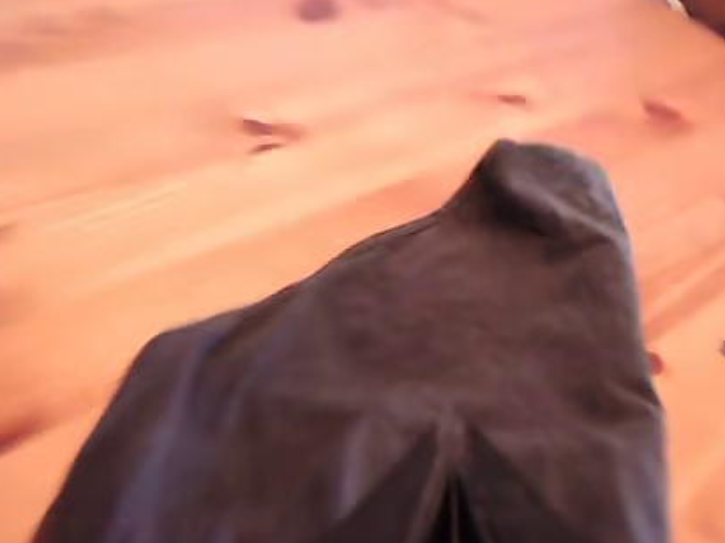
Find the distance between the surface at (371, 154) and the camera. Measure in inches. The surface at (371, 154) sits about 16.4 in away.
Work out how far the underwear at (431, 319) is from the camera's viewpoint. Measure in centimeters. 32.6 cm or so.
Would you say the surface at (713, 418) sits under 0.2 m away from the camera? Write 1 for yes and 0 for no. 0
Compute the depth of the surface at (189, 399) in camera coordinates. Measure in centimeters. The depth is 28.0 cm.
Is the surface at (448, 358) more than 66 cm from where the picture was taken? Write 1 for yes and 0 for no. 0
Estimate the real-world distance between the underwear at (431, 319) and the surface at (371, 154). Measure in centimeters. Around 12.3 cm, point to point.
